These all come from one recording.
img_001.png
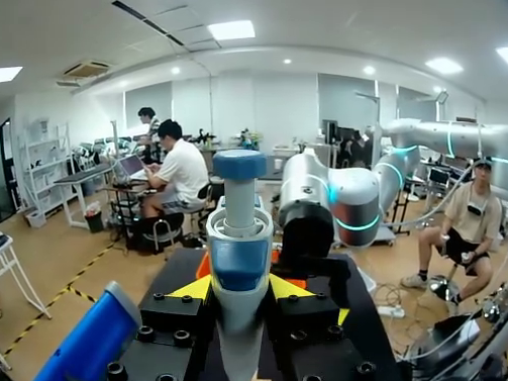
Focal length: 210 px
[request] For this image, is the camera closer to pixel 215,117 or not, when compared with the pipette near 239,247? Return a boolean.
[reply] False
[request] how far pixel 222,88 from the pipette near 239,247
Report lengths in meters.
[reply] 5.39
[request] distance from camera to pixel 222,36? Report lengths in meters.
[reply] 2.55
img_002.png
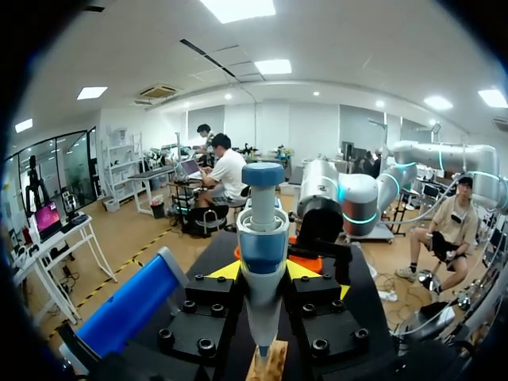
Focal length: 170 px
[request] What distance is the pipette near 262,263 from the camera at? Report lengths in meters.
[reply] 0.08
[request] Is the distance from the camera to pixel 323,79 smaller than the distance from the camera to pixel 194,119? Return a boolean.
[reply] True
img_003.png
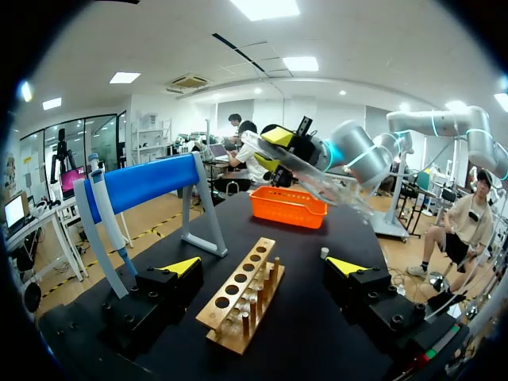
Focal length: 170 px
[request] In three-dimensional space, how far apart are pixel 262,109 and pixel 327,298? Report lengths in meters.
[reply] 5.88
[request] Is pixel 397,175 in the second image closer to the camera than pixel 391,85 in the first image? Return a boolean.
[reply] True
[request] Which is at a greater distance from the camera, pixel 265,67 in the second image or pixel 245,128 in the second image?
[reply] pixel 245,128 in the second image
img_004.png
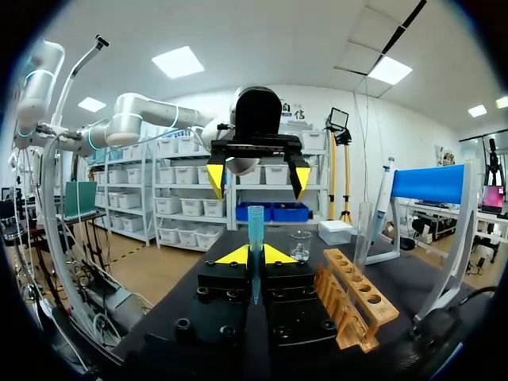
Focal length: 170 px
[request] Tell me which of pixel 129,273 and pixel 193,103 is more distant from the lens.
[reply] pixel 193,103
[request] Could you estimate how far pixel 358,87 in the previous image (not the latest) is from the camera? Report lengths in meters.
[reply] 2.73
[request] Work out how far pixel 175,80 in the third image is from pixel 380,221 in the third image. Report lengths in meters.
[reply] 5.01
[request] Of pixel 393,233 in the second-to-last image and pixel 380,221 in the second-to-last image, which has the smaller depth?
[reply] pixel 393,233 in the second-to-last image
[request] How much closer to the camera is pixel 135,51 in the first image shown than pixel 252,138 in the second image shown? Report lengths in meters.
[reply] 2.67
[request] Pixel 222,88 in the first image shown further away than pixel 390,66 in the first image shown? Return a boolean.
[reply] True
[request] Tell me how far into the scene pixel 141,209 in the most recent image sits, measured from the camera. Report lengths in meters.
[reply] 2.28
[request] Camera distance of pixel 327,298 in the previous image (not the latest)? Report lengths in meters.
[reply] 0.30
